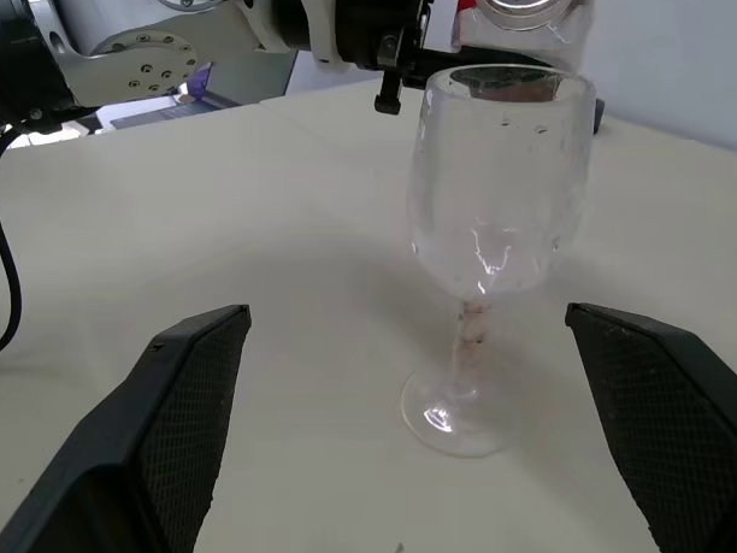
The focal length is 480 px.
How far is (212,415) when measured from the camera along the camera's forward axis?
80mm

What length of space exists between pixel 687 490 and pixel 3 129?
30.0cm

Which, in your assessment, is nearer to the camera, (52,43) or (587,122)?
(587,122)

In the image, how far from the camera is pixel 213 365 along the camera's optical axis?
8.2 cm

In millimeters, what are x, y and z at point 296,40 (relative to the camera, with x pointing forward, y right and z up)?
(231, -35, 116)

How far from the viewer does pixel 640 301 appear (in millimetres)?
348

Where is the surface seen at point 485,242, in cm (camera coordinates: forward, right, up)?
(17.0, 4.2, 1.2)

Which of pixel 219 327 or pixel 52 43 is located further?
pixel 52 43

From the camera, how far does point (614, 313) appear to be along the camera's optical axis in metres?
0.09

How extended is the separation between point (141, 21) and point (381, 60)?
114 mm

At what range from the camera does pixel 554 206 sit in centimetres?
16.5

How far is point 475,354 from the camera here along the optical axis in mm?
233

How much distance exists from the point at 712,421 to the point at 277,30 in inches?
9.31

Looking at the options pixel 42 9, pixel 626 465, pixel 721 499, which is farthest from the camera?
pixel 42 9

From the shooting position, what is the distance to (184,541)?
69mm

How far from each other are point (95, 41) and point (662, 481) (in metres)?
0.27

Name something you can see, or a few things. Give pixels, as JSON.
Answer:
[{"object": "wine glass", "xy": [501, 177]}]

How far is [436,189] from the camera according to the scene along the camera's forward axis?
0.555 feet
